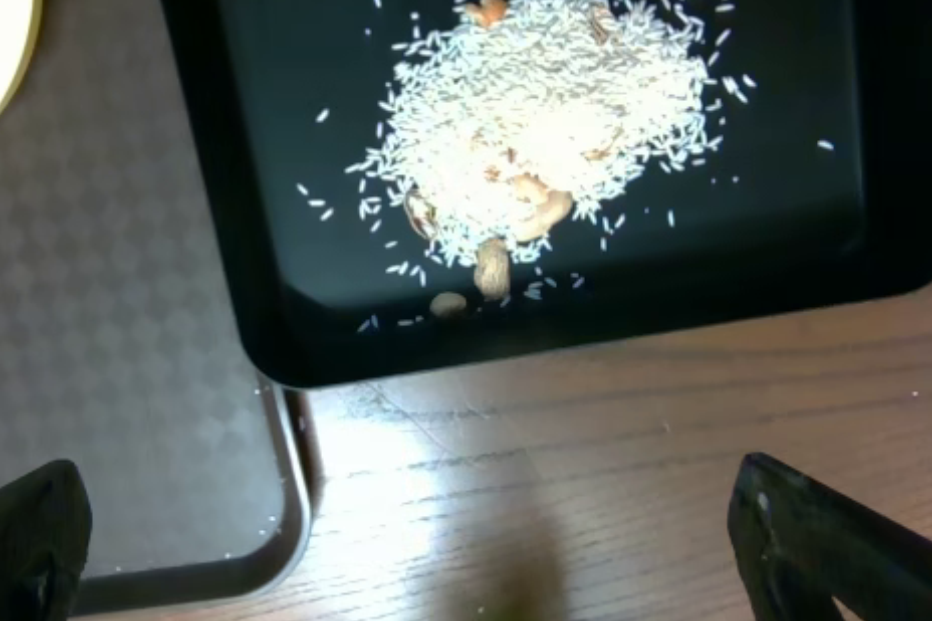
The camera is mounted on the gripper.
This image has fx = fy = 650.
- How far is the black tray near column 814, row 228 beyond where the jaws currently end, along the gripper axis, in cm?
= 18.5
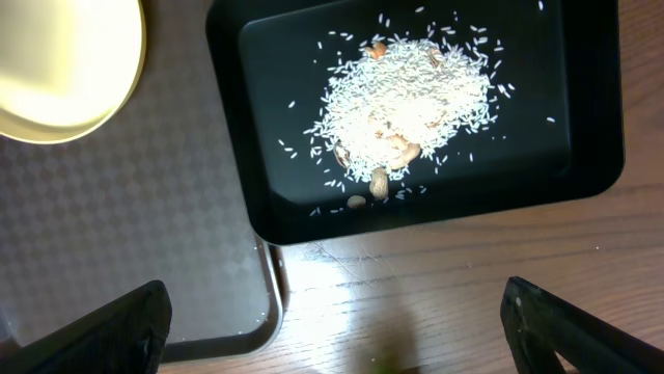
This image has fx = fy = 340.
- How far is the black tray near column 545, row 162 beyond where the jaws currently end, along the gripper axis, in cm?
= 18.4
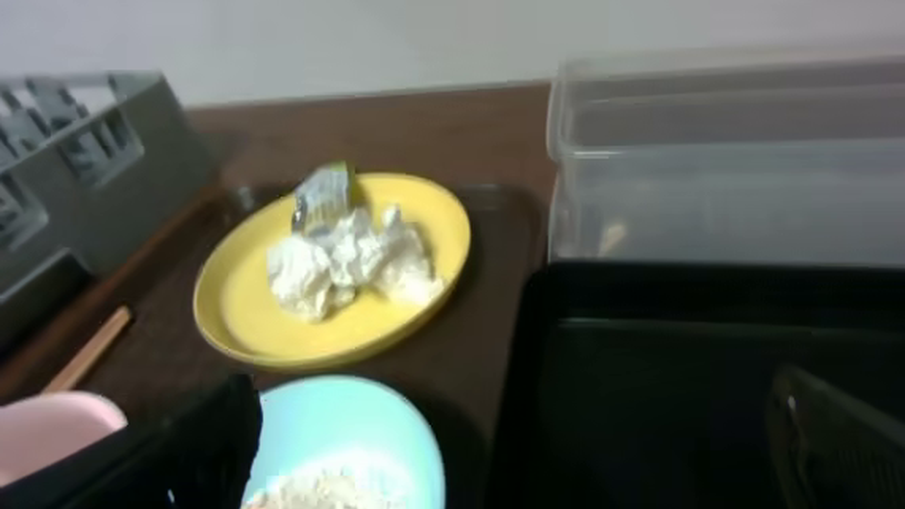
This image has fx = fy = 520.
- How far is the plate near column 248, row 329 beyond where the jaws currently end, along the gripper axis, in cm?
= 19.6
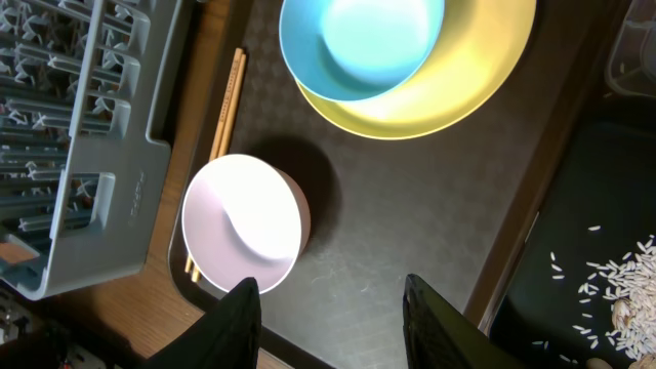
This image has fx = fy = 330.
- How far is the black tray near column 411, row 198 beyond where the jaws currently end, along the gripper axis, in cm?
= 17.2
